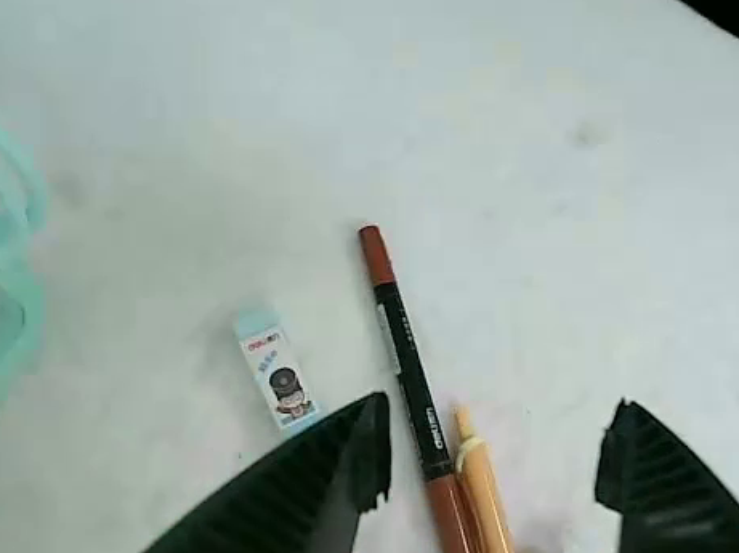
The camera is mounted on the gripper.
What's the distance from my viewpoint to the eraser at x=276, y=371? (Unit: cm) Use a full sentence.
The eraser at x=276, y=371 sits 26.9 centimetres from the camera.
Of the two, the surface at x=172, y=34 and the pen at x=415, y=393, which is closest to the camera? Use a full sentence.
When the surface at x=172, y=34 and the pen at x=415, y=393 are compared by distance to the camera, the closer is the pen at x=415, y=393.
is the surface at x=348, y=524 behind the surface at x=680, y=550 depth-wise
yes
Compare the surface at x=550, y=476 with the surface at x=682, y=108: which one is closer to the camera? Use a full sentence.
Of the surface at x=550, y=476 and the surface at x=682, y=108, the camera is closer to the surface at x=550, y=476.
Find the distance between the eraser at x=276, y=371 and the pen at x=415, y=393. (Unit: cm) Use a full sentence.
Between the eraser at x=276, y=371 and the pen at x=415, y=393, the distance is 5.2 centimetres.
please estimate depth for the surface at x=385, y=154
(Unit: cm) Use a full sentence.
The distance from the camera to the surface at x=385, y=154 is 31.3 centimetres.
